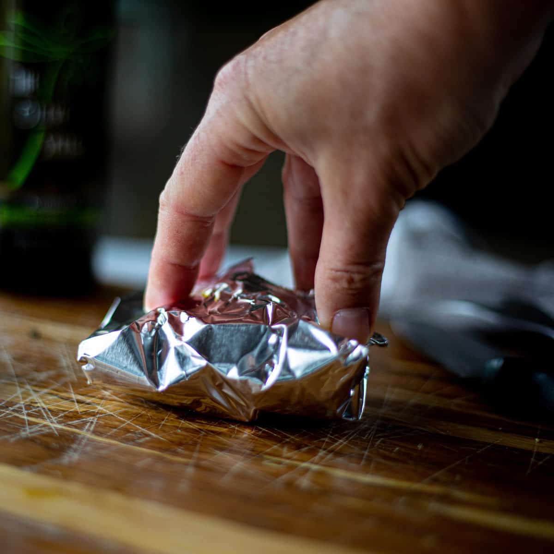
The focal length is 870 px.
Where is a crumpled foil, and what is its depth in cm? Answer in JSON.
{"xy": [230, 353], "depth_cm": 30.2}
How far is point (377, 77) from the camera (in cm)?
26.1
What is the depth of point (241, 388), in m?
0.294
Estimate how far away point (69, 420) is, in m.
0.298
